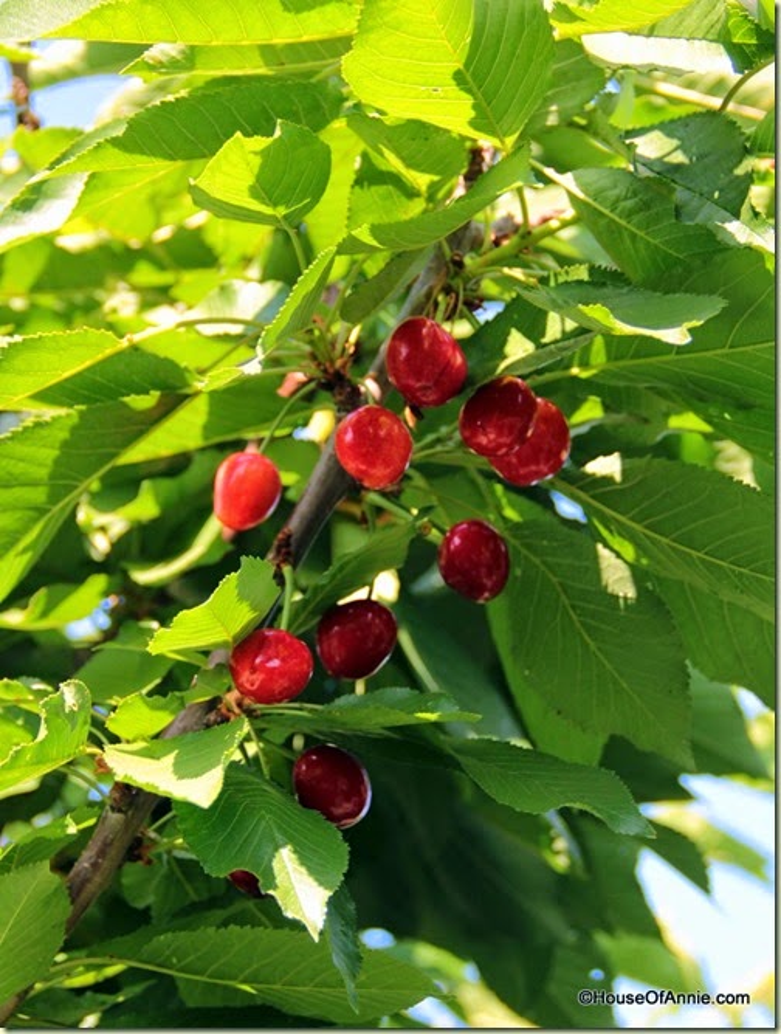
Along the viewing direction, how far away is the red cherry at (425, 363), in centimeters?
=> It's about 58.0 cm away.
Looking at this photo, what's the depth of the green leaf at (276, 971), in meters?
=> The green leaf at (276, 971) sits about 0.565 m away.
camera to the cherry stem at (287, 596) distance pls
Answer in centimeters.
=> It's about 56.9 cm away.
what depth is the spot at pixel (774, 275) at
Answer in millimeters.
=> It's roughly 570 mm from the lens.
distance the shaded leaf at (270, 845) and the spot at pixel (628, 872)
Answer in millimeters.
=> My estimate is 277 mm.
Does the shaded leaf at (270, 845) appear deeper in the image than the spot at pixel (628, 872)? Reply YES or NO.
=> NO.
